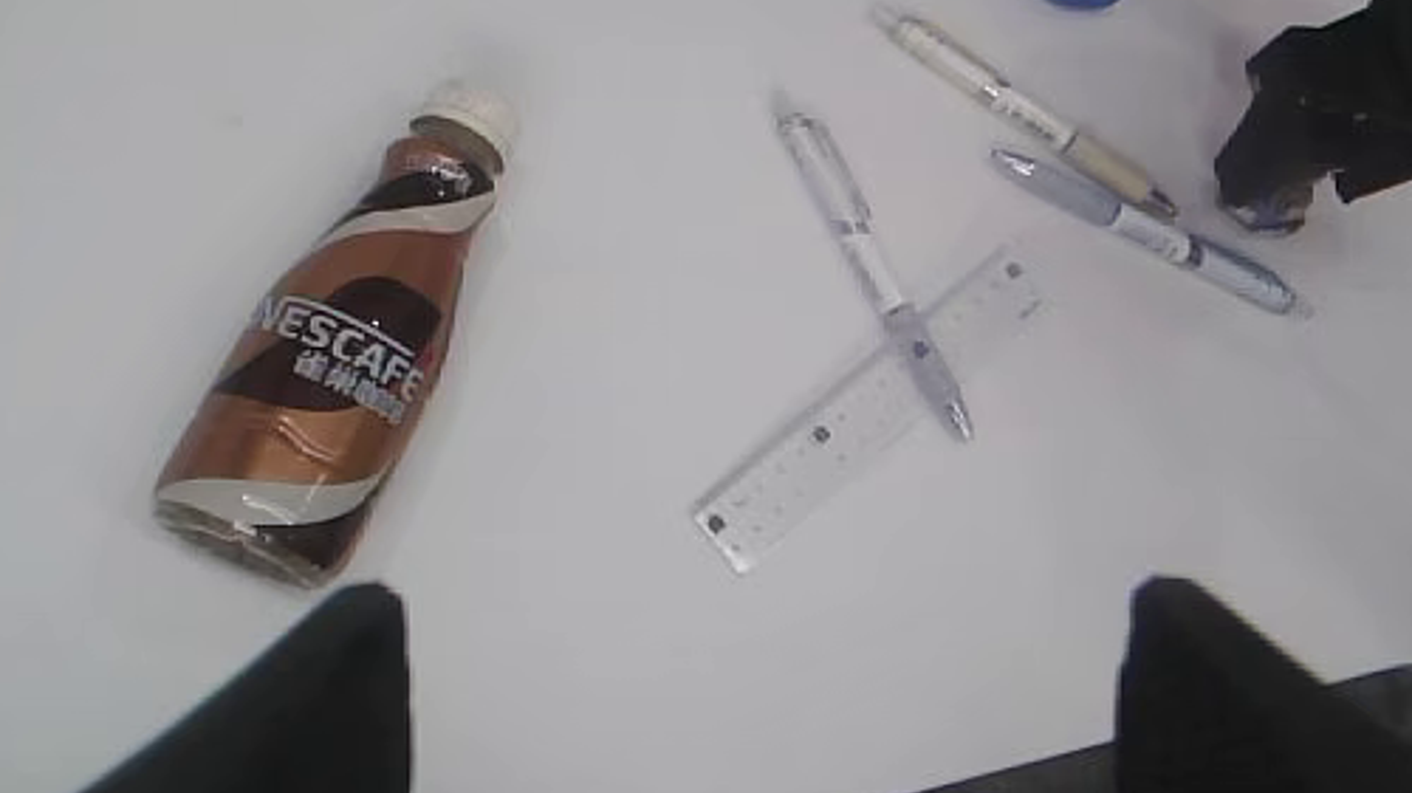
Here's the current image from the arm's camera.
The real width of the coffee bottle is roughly 0.055 m.
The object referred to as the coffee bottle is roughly 0.162 m long.
